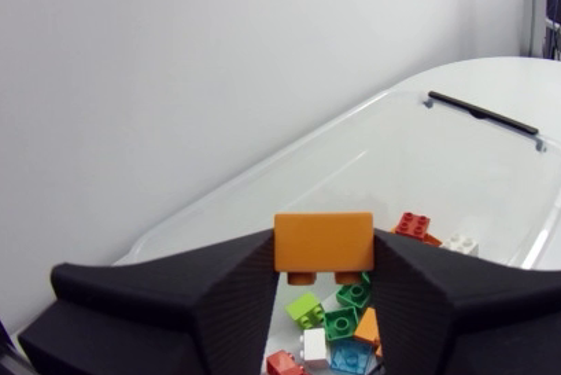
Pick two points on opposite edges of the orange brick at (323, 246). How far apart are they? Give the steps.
Physical span ≈ 1.9 cm
Edge pixels: (323, 212), (323, 272)
Apparent span = 272 − 212 = 60 px
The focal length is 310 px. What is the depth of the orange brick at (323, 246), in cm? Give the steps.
Distance = focal length × physical span / apparent span = 310 × 1.9 / 60 = 9.8 cm
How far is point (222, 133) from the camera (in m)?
0.47
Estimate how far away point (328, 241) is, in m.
0.09
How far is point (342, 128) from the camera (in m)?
0.26
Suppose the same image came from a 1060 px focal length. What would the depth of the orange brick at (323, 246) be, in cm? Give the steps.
Distance = focal length × physical span / apparent span = 1060 × 1.9 / 60 = 33.6 cm
